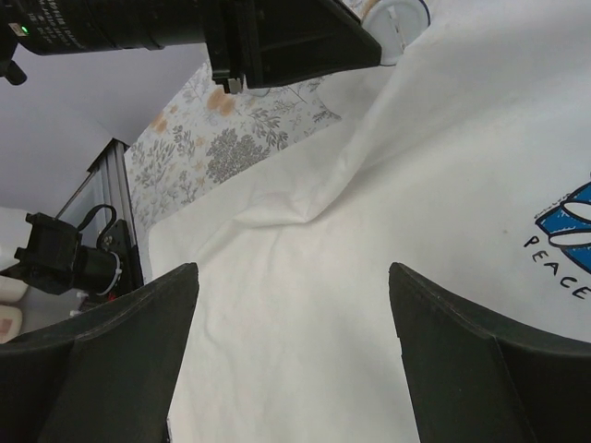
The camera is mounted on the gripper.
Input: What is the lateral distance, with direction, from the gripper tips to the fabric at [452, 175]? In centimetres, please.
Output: Right 12.9 centimetres.
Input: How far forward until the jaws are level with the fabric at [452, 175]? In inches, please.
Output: About 5.5 inches.
